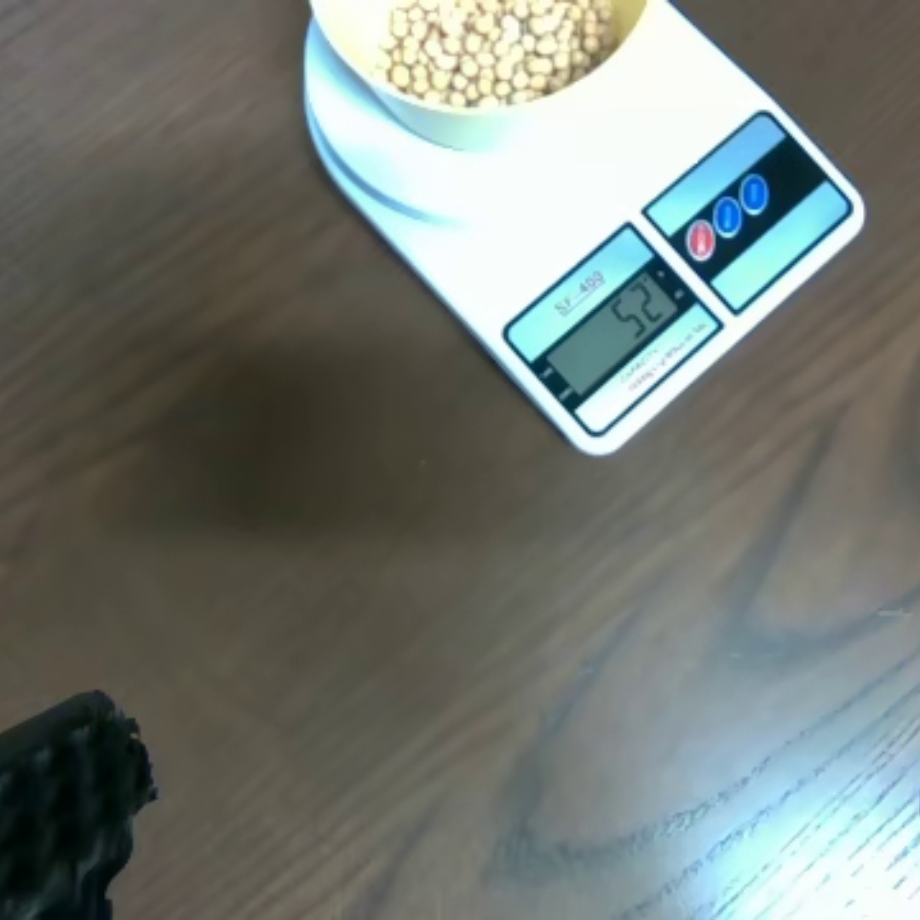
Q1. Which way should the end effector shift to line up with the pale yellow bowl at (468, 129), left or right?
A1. left

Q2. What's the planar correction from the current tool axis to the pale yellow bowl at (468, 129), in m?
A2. left by 0.024 meters, then up by 0.050 meters

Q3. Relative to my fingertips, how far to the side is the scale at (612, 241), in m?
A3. right by 0.028 meters

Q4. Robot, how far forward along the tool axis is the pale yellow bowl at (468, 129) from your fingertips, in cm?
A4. 23.0 centimeters

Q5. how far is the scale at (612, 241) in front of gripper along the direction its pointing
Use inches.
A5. 10.1 inches

